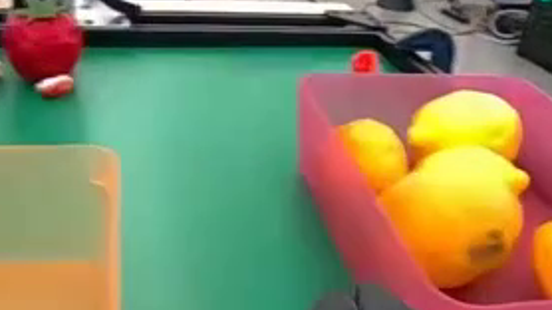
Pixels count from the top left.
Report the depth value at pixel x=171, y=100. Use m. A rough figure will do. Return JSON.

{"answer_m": 0.57}

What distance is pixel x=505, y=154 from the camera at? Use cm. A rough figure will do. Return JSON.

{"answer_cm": 46}

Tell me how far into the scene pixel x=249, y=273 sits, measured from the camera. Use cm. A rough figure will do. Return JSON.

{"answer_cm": 37}

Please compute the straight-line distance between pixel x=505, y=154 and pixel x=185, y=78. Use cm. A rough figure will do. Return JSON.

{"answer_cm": 30}

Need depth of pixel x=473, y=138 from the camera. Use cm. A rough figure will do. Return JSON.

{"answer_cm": 46}

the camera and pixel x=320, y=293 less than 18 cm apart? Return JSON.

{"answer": false}

